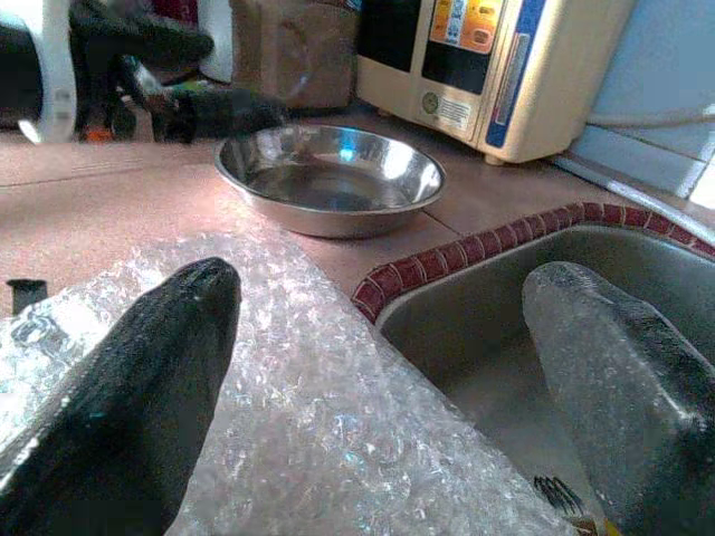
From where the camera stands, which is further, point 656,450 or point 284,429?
point 284,429

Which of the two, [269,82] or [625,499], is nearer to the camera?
[625,499]

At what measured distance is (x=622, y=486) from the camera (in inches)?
2.64

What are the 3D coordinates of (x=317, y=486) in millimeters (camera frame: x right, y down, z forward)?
(-10, 58, 116)

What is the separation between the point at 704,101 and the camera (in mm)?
396

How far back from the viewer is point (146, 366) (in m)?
0.06

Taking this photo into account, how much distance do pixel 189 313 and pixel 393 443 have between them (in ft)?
0.25

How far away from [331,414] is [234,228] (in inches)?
7.02

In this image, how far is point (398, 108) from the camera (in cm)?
45.6

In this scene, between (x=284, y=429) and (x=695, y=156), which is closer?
(x=284, y=429)

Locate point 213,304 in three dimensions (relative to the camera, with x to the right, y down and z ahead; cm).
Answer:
(-2.6, 0.8, 8.2)

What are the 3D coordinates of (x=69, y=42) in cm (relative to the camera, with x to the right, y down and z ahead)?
(-12.5, -9.6, 19.4)

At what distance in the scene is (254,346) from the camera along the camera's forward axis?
0.15 metres

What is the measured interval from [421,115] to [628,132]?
212mm

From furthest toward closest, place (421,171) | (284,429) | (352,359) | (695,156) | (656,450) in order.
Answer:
(695,156) → (421,171) → (352,359) → (284,429) → (656,450)

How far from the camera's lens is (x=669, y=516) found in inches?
2.37

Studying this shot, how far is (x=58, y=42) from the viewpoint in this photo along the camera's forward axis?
7.40 inches

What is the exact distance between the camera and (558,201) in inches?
14.99

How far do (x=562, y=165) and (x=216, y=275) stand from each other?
17.24 inches

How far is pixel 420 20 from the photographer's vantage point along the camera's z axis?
0.41 metres

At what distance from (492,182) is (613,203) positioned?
0.11 meters

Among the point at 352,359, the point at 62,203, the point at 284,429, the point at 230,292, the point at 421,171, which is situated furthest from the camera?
the point at 421,171

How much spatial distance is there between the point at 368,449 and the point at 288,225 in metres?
0.18
